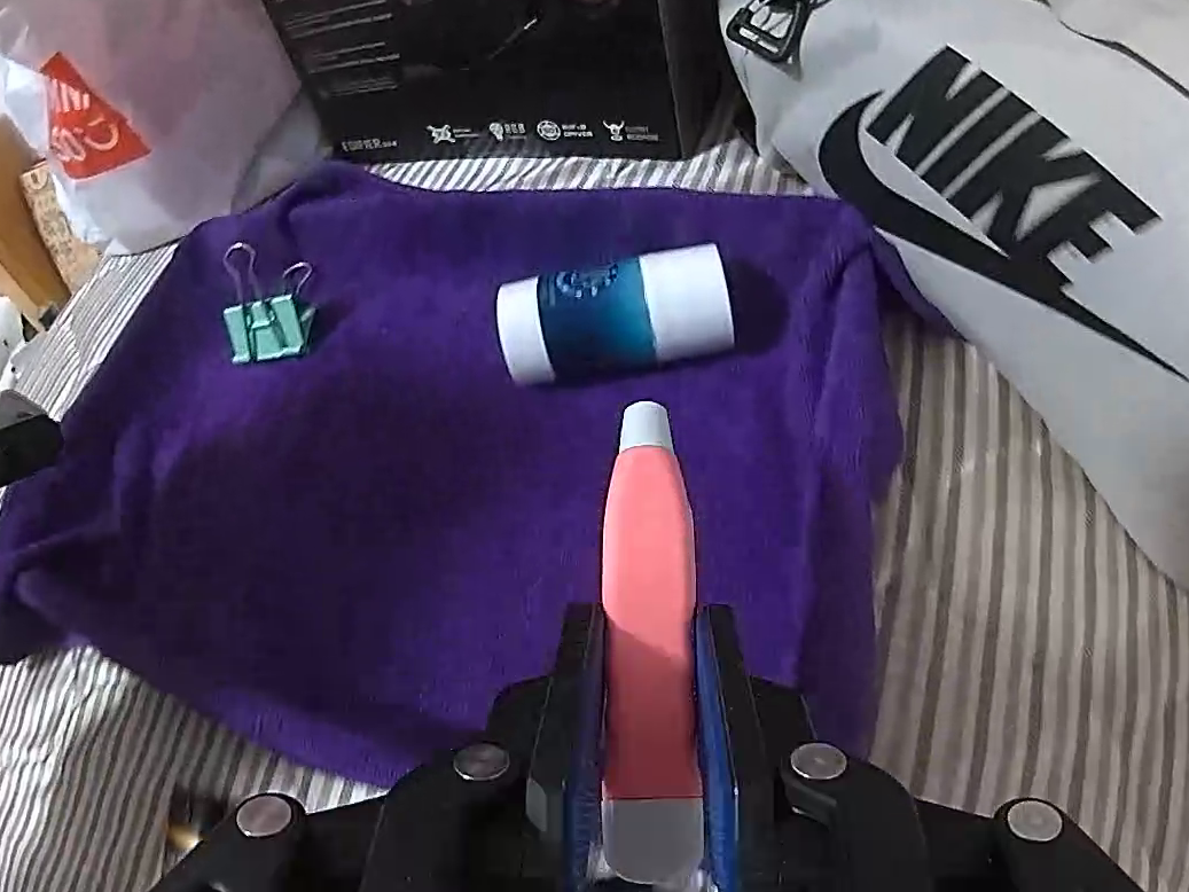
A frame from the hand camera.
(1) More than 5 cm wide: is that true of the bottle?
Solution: Nope
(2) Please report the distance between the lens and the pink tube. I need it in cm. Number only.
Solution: 12.0
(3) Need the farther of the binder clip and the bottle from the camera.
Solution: binder clip
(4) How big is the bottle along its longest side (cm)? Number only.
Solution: 7.6
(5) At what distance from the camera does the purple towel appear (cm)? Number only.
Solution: 23.2
